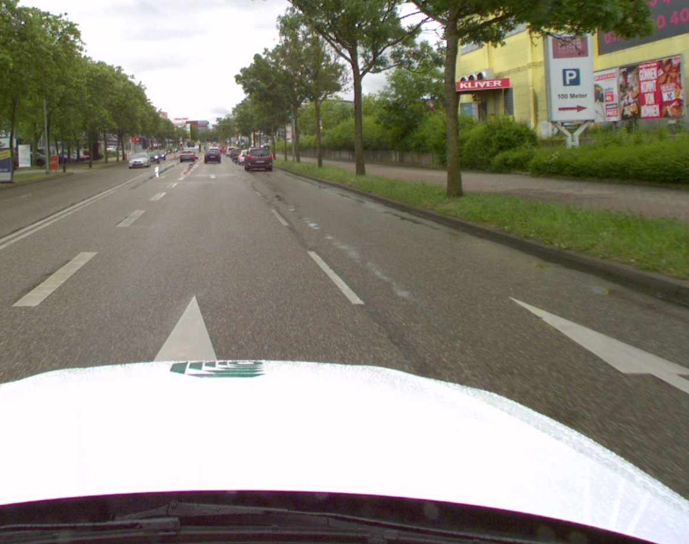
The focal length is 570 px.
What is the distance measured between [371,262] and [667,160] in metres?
11.4

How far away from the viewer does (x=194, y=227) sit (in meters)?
10.8

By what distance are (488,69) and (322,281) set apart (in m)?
41.0

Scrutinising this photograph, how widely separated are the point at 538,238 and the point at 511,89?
37.3 m

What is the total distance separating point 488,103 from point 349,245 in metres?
42.5

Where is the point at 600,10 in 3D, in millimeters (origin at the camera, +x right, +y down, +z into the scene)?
(4974, -5154, 11921)

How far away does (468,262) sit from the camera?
319 inches

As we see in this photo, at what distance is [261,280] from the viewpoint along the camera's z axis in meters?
6.67

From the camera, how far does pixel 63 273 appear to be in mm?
6689

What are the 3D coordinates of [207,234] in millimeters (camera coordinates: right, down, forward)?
(-2439, -597, 9925)

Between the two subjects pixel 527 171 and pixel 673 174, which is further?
pixel 527 171

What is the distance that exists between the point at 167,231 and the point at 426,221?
528 centimetres

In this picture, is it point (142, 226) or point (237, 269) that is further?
point (142, 226)

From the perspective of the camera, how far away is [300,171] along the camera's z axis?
3239 cm

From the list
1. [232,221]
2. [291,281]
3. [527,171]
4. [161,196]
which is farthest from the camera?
[527,171]

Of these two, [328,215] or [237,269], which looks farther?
[328,215]

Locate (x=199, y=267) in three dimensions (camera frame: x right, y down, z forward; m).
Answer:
(-1.91, -0.02, 7.38)

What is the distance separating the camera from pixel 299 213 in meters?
13.5

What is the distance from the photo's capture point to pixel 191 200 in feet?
53.8

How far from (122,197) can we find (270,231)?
9.19 m

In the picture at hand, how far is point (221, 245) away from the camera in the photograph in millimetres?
8889

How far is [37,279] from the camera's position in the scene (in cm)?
632

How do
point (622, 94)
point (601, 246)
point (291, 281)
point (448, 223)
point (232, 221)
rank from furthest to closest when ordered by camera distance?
point (622, 94), point (448, 223), point (232, 221), point (601, 246), point (291, 281)
